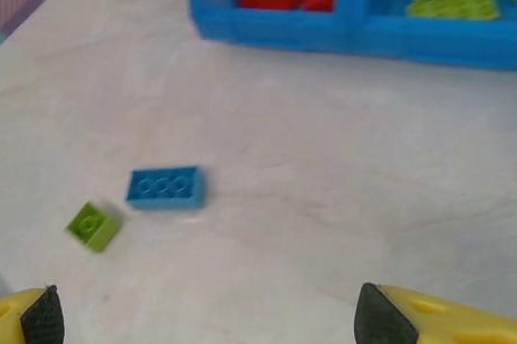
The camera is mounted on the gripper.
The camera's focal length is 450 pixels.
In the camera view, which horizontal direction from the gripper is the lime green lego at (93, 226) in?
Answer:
Left.
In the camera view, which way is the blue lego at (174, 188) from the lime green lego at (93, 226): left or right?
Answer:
Right.
